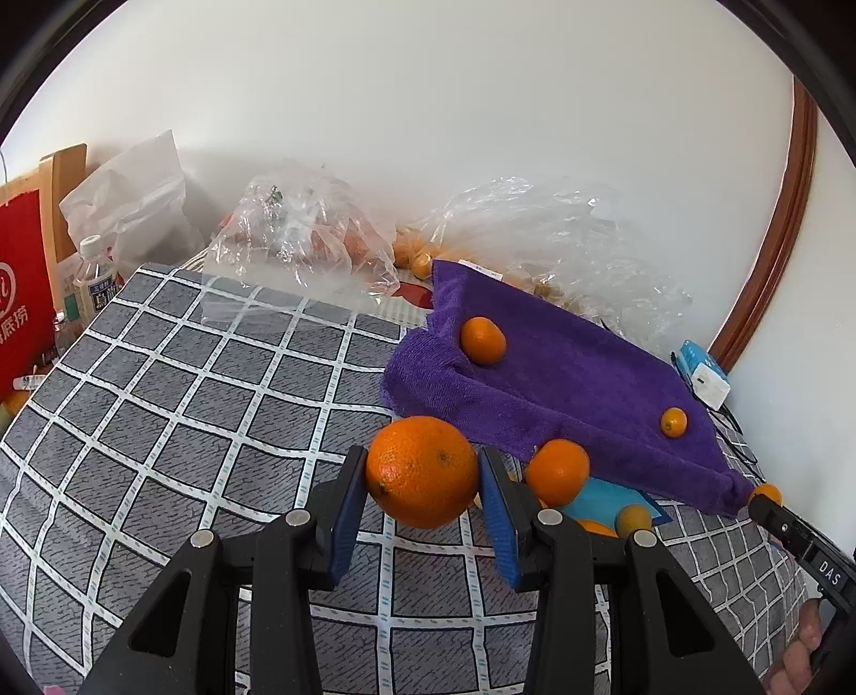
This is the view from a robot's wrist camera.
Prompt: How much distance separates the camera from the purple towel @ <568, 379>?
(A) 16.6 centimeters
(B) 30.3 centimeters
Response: (B) 30.3 centimeters

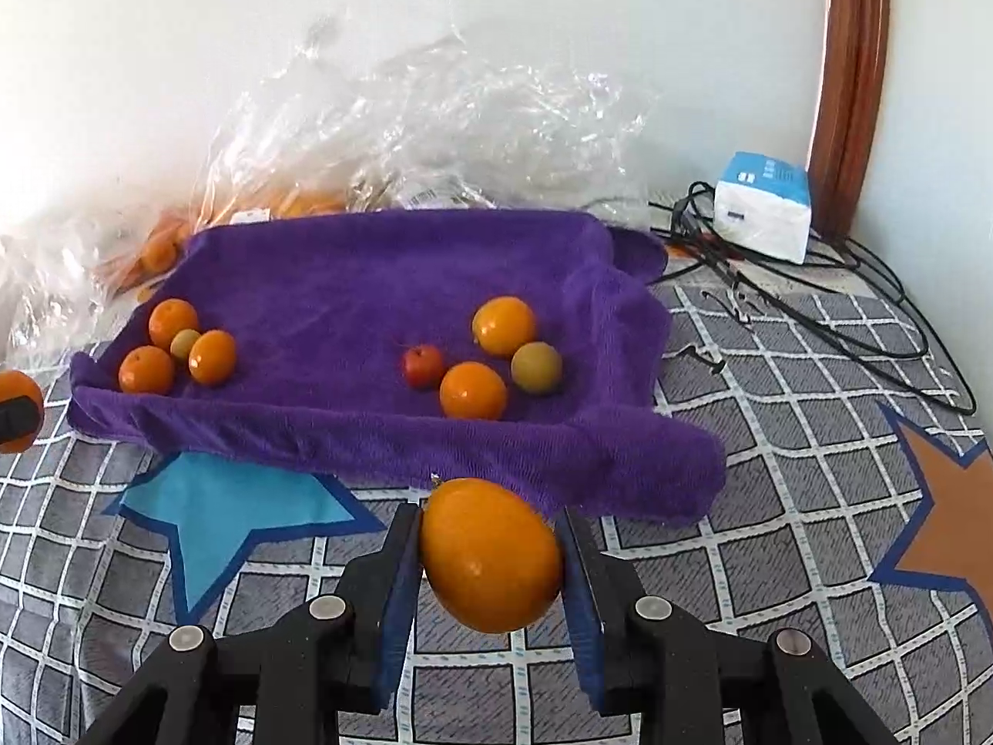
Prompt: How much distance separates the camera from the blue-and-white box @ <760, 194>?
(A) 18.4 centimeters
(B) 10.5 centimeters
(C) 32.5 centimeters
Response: (C) 32.5 centimeters

